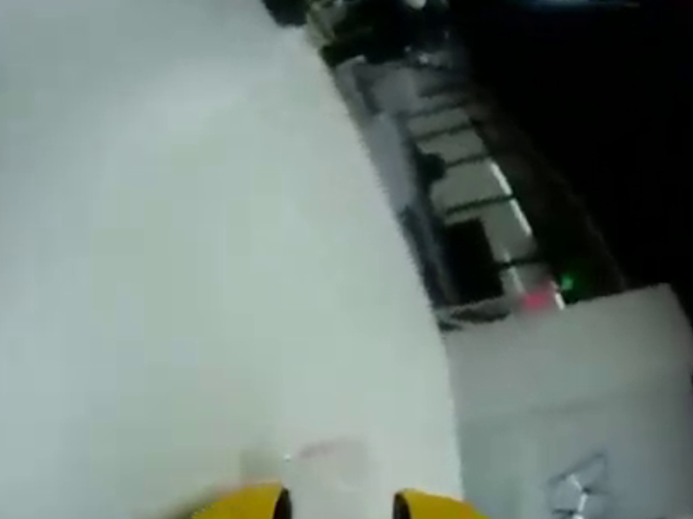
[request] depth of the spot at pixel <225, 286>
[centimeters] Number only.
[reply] 12.1
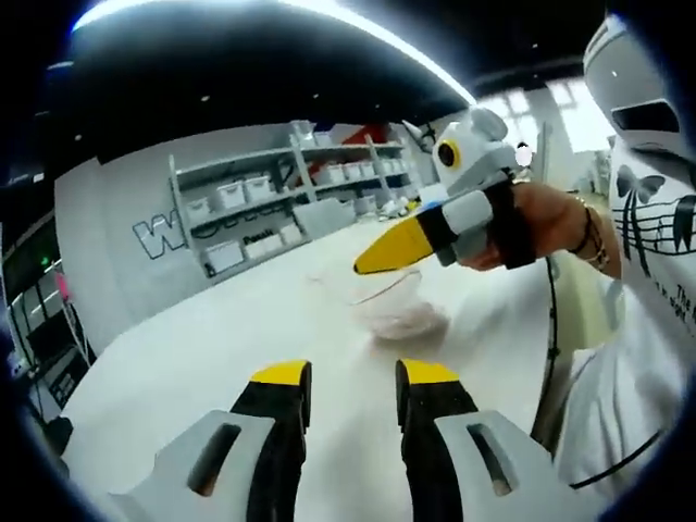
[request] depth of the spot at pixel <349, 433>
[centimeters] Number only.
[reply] 11.4
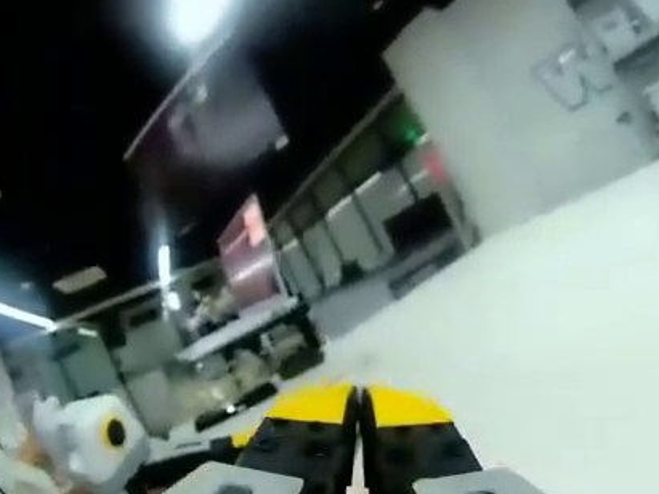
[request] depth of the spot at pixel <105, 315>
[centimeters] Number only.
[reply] 414.1
